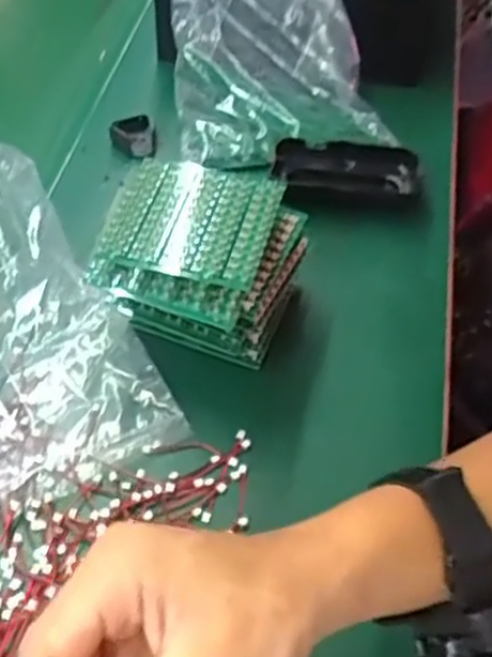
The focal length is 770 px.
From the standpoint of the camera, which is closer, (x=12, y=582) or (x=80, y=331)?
(x=12, y=582)

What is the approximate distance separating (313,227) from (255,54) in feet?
0.532

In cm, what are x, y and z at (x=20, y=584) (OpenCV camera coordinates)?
(-11.3, 12.7, 39.3)

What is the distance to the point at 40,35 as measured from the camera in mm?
1625

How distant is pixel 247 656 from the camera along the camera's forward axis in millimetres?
252

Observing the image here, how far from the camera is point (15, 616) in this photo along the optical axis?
15.05 inches

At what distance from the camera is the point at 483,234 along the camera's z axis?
1041 millimetres

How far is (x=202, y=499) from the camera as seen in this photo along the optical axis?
1.417 ft

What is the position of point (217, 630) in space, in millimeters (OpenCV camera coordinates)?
(-9, 96, 253)

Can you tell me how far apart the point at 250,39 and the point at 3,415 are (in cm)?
34.7

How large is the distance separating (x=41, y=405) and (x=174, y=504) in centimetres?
10.0

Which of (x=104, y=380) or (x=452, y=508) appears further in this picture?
(x=104, y=380)

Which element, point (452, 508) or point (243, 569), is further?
point (452, 508)

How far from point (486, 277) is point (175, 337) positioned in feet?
1.973

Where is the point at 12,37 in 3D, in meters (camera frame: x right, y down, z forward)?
(-0.510, -0.633, 1.633)

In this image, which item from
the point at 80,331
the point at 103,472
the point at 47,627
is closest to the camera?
the point at 47,627

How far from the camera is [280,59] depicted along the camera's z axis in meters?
0.603

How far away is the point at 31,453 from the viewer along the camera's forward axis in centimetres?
43.8

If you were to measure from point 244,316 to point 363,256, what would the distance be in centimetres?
16.0

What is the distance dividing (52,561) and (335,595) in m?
0.180

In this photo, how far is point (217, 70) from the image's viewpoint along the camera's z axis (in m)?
0.599

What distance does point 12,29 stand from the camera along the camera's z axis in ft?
5.323

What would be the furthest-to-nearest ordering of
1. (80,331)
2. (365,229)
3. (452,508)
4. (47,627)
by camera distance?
(365,229) → (80,331) → (452,508) → (47,627)
